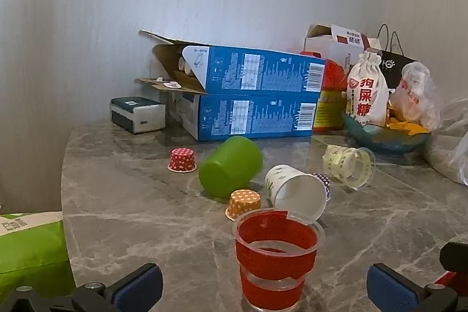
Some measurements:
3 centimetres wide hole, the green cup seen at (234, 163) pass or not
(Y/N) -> N
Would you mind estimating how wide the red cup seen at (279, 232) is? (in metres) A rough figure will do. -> approximately 0.06 metres
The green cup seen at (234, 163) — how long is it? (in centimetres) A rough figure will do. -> approximately 10 centimetres
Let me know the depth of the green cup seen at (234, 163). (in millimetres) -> approximately 444 millimetres
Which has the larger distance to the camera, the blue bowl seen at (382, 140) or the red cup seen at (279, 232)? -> the blue bowl
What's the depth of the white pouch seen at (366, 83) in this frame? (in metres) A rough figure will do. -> approximately 0.71 metres
